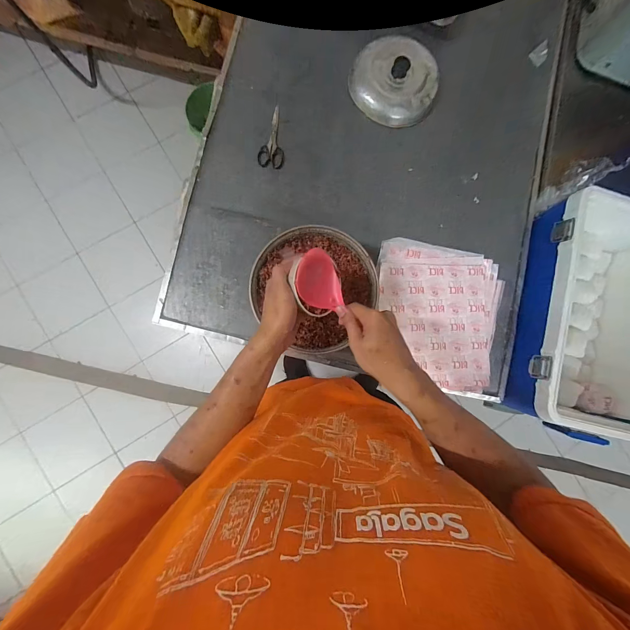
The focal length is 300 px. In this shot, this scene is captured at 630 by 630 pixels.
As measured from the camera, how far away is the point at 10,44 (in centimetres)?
131.6

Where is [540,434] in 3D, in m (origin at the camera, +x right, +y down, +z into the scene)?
(1.090, 0.580, 1.444)

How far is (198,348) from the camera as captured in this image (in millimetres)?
1390

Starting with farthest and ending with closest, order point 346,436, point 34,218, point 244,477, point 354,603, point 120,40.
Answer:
point 34,218, point 120,40, point 346,436, point 244,477, point 354,603

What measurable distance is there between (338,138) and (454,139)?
0.275m

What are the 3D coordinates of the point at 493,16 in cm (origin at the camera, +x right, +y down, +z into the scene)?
(43.2, -72.4, 72.4)

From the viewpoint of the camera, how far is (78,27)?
3.960 feet

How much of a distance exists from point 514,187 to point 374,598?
2.790 feet

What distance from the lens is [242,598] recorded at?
0.168 m

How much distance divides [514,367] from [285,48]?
886mm

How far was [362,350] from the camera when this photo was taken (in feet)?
1.271

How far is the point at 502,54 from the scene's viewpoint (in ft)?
2.362

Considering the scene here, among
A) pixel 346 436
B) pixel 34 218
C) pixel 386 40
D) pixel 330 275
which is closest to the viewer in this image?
pixel 346 436

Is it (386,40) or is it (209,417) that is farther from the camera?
(386,40)

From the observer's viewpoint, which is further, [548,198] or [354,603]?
[548,198]

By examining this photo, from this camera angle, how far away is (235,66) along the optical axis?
684 millimetres

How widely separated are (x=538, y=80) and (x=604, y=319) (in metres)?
0.621

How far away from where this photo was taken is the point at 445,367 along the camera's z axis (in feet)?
2.185

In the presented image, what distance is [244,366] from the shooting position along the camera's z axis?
1.264 feet

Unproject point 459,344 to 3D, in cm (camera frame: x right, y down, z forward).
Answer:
(32.6, 6.6, 67.3)

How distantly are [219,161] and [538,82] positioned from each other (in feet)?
2.630

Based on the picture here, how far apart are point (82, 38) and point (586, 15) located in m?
1.761

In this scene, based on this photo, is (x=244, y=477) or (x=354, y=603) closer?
(x=354, y=603)
